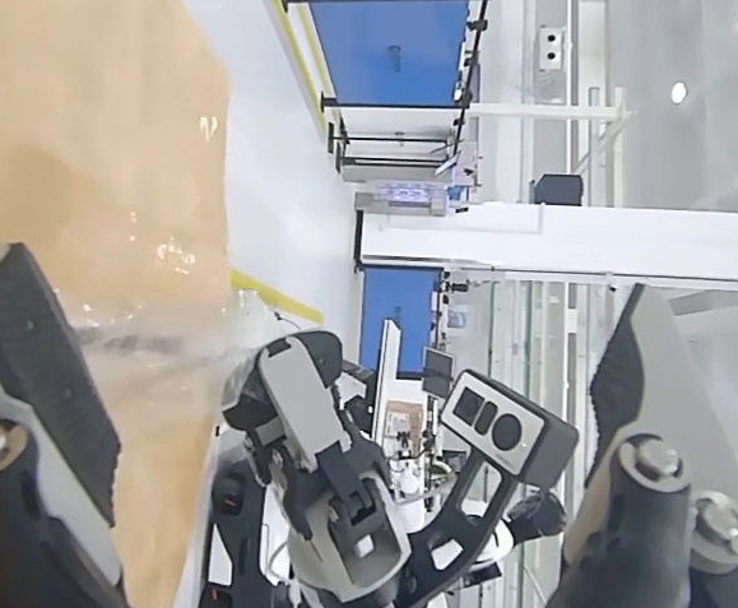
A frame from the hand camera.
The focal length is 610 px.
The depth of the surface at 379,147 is 5.872 meters.
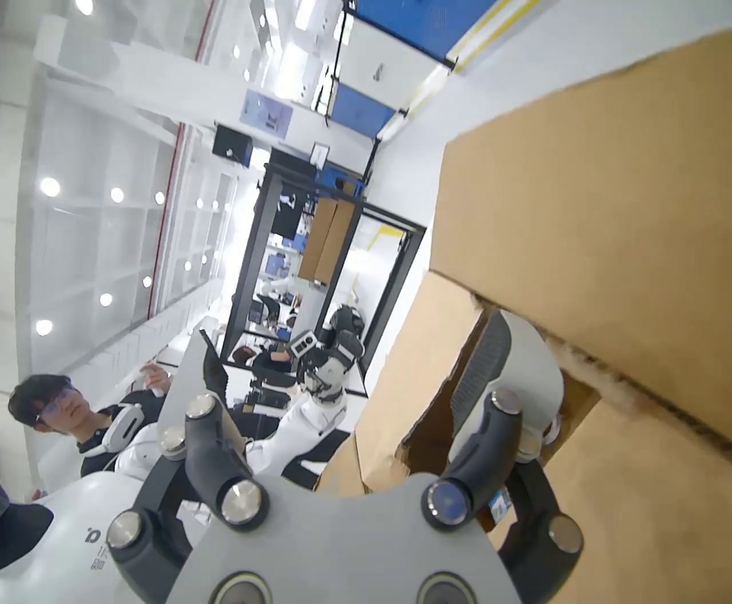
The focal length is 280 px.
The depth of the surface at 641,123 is 0.090 meters.
